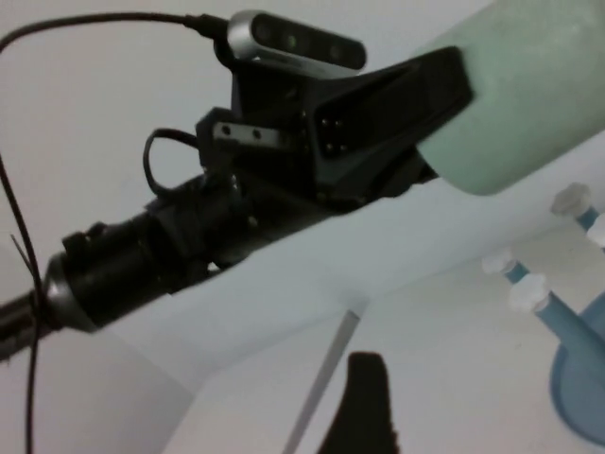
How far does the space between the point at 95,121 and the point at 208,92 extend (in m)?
0.236

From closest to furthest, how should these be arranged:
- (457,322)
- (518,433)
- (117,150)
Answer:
(518,433) < (457,322) < (117,150)

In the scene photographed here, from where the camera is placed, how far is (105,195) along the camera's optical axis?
1009 millimetres

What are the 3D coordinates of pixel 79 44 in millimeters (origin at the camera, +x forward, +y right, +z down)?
(813, -303, -267)

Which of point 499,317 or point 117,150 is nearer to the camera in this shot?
point 499,317

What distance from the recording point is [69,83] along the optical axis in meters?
0.869

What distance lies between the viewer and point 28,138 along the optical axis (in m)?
0.991

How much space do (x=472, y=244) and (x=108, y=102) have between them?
1.852 ft

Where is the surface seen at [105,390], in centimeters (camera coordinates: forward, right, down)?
(138.0, -45.4, 37.6)

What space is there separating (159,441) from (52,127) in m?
0.827

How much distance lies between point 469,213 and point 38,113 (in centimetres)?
69.6

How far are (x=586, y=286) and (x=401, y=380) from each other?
228 millimetres

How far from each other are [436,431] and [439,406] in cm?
3.1

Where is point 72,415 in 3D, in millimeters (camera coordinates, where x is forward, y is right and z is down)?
(1326, -512, 420)

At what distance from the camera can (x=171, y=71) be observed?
2.523ft

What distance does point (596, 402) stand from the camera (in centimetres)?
44.2

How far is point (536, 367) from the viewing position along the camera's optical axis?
0.518 meters

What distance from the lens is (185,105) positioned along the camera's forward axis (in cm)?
79.9

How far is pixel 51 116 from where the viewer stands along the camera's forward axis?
3.064ft

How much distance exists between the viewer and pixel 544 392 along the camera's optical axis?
0.491 m

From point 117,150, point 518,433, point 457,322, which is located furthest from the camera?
point 117,150

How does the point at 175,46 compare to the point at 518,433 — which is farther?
the point at 175,46

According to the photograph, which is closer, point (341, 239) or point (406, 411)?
point (406, 411)
